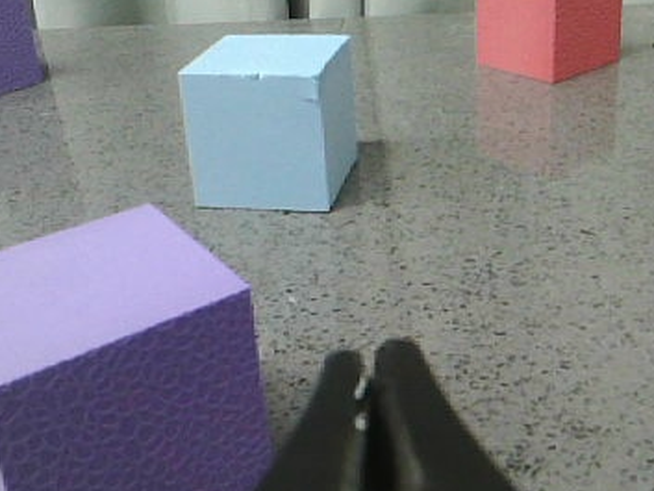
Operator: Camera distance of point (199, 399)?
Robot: Somewhere near 21.5 cm.
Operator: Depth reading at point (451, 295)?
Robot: 31.8 cm or so.
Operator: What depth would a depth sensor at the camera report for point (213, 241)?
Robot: Around 36.9 cm.
